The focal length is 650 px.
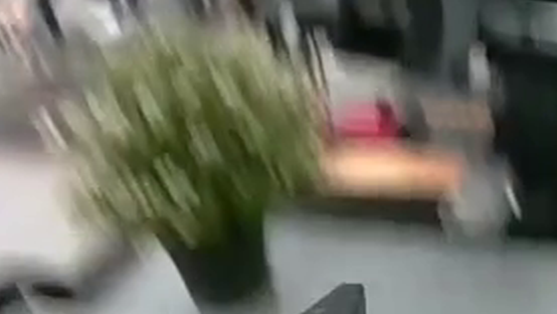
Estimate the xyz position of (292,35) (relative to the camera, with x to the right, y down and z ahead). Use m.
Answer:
(0.022, -0.156, 0.868)

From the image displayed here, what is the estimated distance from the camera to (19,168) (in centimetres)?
305.1

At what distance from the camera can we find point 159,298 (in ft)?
1.859

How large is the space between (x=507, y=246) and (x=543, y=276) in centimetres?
5.1

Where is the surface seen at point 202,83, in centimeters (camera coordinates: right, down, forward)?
(-4.6, -4.6, 43.9)

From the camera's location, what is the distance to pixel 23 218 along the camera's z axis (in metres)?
2.627

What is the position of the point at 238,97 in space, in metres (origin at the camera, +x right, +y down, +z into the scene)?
(-0.023, -0.037, 0.434)

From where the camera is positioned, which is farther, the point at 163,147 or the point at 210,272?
the point at 210,272

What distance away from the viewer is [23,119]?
357.3 cm

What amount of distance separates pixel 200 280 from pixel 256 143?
12.9 cm

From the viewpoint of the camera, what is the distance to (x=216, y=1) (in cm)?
436.3

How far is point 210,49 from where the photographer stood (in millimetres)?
462

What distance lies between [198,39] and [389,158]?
30.9 cm

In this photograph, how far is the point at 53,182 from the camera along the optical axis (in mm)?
2875

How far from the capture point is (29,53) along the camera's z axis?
444.6cm

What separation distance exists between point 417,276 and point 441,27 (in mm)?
314

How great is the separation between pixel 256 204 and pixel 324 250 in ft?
0.523

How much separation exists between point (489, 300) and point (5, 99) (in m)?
3.762

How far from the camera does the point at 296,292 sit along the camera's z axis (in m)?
0.537
